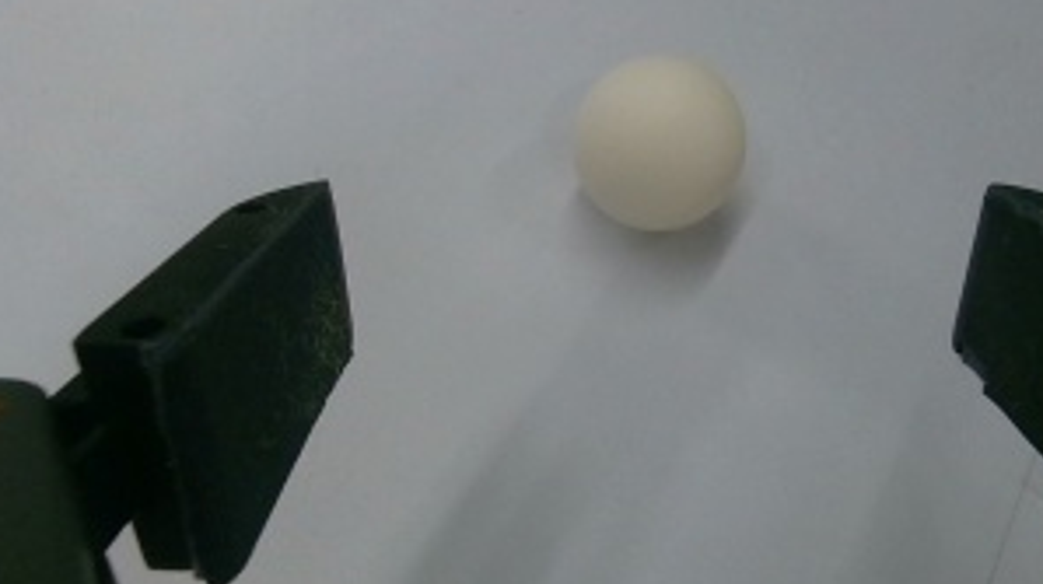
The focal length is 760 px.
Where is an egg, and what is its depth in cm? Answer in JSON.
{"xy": [659, 141], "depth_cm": 15.8}
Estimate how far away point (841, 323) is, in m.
0.18
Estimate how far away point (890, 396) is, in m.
0.17
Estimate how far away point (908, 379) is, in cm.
17.3
